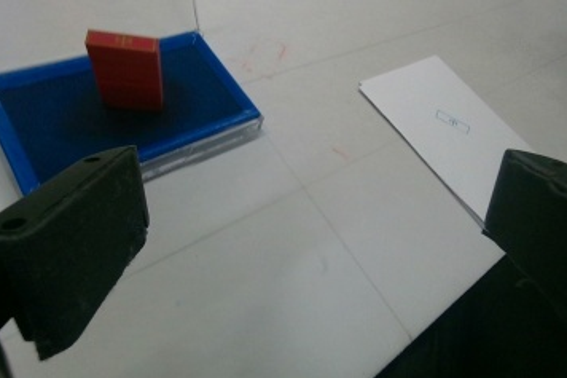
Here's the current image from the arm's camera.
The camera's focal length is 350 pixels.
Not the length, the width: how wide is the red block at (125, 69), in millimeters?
35 millimeters
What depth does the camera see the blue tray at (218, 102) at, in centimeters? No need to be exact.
22 centimeters
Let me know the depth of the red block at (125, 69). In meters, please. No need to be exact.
0.18 meters
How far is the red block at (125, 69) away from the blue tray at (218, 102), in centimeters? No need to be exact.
6 centimeters
